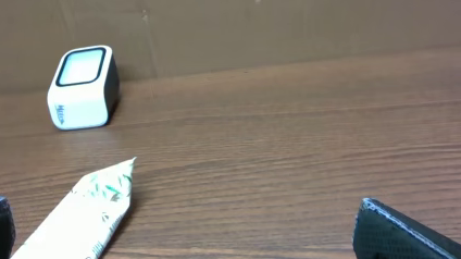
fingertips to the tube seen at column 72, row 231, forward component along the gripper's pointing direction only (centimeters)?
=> About 15.0 centimeters, forward only.
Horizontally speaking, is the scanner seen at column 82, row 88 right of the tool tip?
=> No.
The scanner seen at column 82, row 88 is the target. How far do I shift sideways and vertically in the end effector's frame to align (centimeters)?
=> It's 14.8 centimeters to the left and 14.3 centimeters down.
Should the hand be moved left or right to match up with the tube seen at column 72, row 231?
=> I'm going with left.
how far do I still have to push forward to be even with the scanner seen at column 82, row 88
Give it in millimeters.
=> Approx. 394 millimeters.
